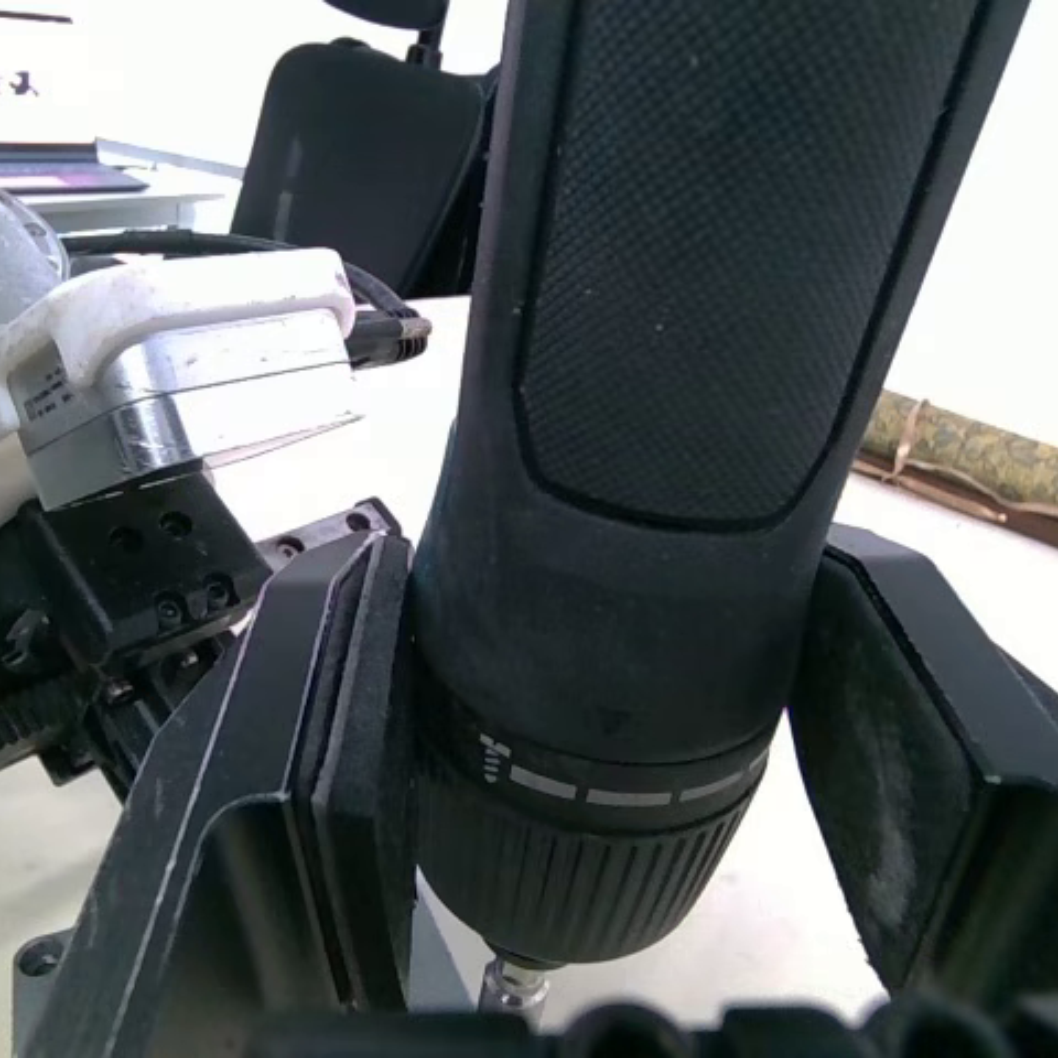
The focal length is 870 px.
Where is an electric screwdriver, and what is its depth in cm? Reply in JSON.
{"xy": [724, 181], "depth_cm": 6.0}
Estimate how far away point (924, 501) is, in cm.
53.7
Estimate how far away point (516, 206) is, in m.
0.065
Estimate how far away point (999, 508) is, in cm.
52.1
